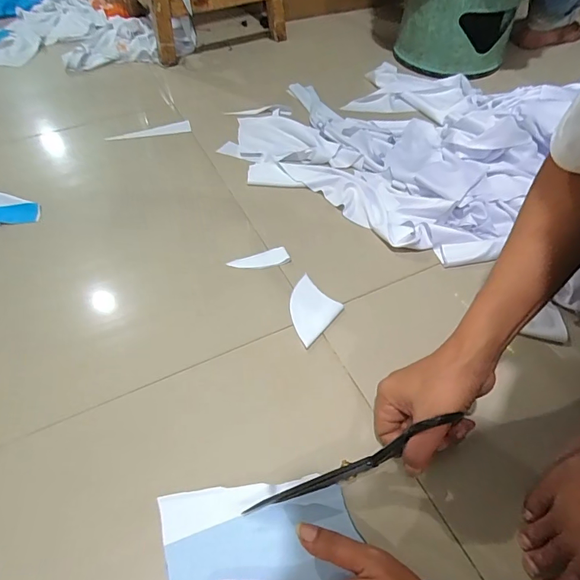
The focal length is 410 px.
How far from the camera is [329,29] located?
3.615ft

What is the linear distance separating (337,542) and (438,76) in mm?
943

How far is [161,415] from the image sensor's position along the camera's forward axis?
1.445 ft

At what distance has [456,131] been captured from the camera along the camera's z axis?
0.674 meters

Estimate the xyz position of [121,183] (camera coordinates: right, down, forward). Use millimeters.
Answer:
(-277, -176, 681)

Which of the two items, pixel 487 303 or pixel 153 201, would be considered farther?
pixel 153 201

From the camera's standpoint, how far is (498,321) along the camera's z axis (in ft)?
1.215

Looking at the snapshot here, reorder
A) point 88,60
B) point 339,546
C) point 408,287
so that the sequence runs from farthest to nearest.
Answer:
1. point 88,60
2. point 408,287
3. point 339,546

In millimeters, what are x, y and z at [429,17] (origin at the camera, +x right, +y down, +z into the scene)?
(292, -568, 862)

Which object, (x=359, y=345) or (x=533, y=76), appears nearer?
(x=359, y=345)

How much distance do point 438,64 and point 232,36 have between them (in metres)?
0.522

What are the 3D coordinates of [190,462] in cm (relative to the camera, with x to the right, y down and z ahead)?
(-10.0, 17.4, 41.6)

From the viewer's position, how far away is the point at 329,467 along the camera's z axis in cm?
41.3

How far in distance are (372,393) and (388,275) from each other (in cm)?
17.7

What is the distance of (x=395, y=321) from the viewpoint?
53.2 cm

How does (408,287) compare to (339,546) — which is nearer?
(339,546)

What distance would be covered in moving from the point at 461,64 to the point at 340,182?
49.6cm

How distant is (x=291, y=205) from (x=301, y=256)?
0.113 meters

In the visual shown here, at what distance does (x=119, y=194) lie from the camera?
67.0 cm

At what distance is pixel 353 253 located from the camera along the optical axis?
591mm

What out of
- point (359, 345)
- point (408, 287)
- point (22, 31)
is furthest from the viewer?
point (22, 31)

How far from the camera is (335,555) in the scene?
0.342m

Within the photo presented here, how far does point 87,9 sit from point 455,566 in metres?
1.355
